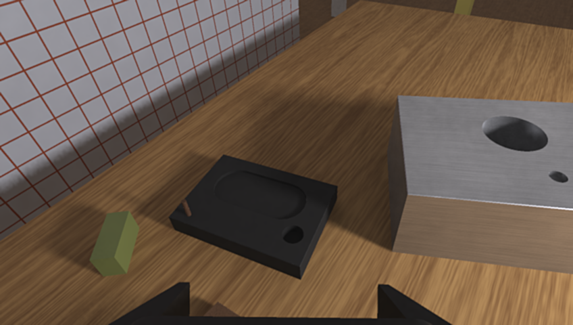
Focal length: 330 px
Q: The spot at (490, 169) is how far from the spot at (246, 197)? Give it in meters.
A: 0.217 metres
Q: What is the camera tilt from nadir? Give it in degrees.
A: 48 deg
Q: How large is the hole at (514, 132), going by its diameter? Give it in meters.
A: 0.051 metres
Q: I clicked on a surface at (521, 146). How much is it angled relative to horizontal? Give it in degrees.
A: 90 deg
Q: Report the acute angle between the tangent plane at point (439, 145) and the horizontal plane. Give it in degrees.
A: 0 deg
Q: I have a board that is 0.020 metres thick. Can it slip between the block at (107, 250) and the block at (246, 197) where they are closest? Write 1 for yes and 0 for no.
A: 1
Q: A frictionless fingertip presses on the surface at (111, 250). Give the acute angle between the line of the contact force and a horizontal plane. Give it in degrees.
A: 89 deg
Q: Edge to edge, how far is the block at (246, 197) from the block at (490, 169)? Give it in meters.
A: 0.054 metres
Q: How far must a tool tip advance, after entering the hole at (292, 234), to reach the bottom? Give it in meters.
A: 0.010 metres
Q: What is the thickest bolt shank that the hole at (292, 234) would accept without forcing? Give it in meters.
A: 0.020 metres
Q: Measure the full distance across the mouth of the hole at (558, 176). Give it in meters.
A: 0.013 metres
